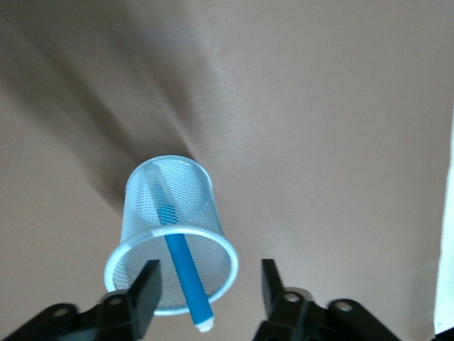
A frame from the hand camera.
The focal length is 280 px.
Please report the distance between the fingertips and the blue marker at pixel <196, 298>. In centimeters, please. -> 4
